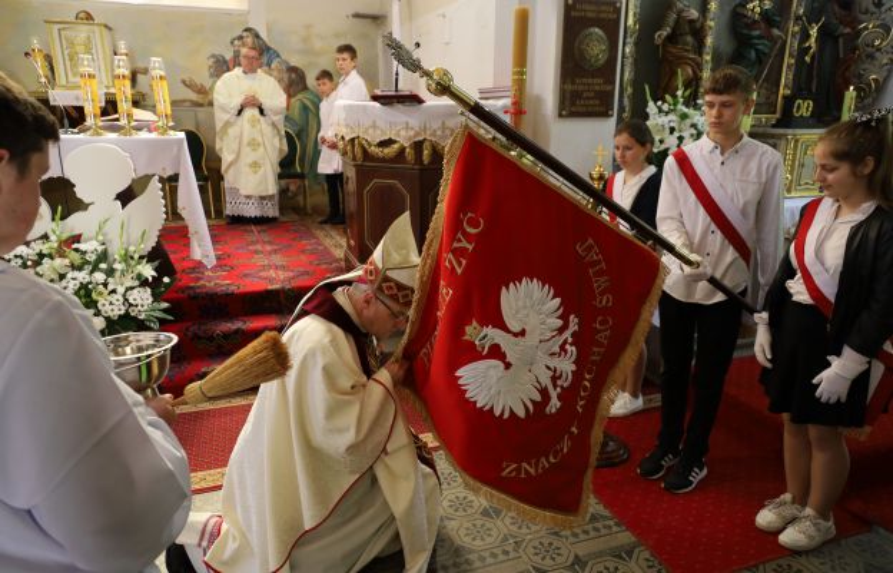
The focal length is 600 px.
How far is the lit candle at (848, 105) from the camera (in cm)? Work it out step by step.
Edge pixels: (851, 85), (846, 120)
Physical size ≈ 29.0 cm
Size in pixels = √((851 - 846)² + (120 - 85)²) = 35 px
Distance from the camera = focal length · physical size / size in pixels = 600 · 29.0 / 35 = 497.1 cm
